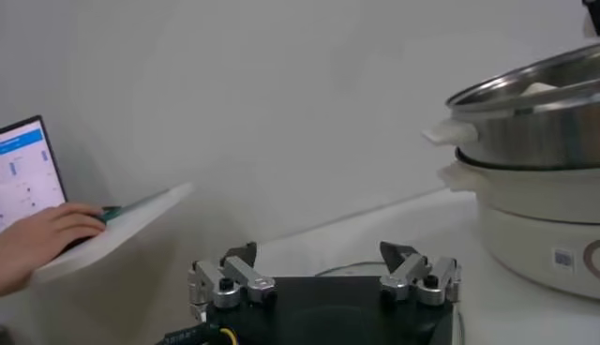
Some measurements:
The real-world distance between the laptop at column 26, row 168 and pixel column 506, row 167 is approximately 0.913 m.
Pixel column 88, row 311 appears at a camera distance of 0.868 m.
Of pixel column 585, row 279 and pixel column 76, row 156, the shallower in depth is pixel column 585, row 279.
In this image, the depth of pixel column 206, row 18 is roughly 0.664 m.
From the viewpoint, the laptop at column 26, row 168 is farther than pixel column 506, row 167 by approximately 0.371 m.
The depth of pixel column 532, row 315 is 0.316 m.
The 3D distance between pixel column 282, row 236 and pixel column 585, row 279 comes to 0.563 m.
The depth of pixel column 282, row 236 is 0.753 m.
